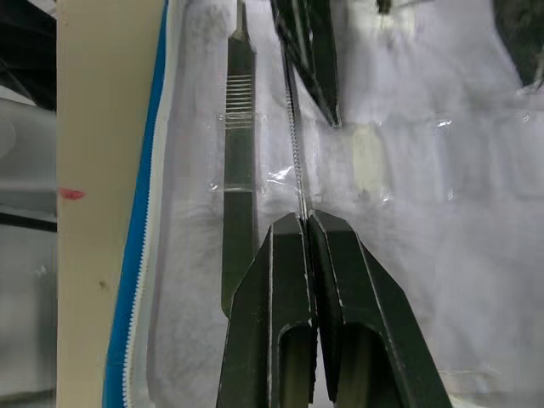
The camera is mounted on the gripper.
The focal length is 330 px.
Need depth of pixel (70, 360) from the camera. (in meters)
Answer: Roughly 0.102 m from the viewpoint.
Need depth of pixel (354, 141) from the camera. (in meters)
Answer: Roughly 0.114 m from the viewpoint.
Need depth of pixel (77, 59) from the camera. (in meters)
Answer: Roughly 0.136 m from the viewpoint.
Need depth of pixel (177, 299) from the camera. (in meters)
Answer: Roughly 0.101 m from the viewpoint.
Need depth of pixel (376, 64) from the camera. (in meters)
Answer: Roughly 0.124 m from the viewpoint.
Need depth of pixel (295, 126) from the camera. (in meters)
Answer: Roughly 0.115 m from the viewpoint.
